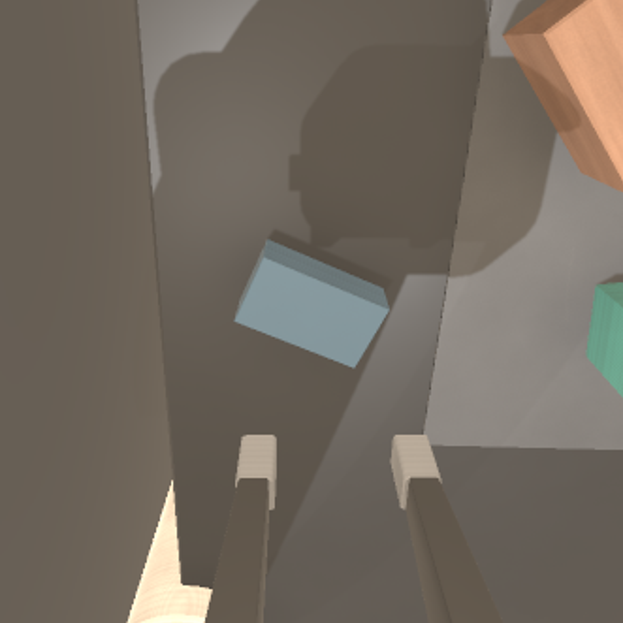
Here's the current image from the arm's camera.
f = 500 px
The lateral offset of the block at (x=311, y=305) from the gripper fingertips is 0.4cm left.
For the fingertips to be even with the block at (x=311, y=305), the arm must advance 8.9cm.
